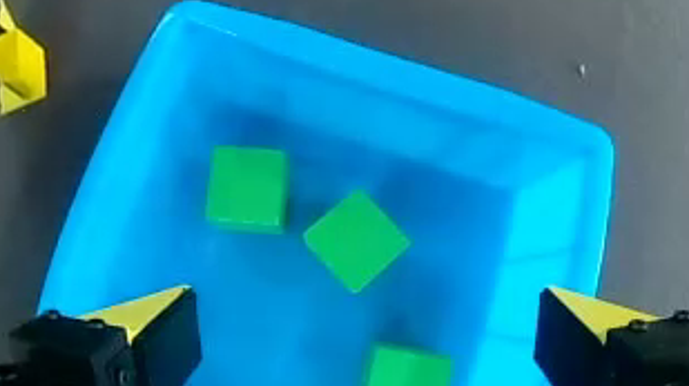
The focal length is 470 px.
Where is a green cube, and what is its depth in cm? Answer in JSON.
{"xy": [357, 239], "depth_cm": 16.8}
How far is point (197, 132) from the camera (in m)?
0.201
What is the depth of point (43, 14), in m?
0.223
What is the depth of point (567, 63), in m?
0.248
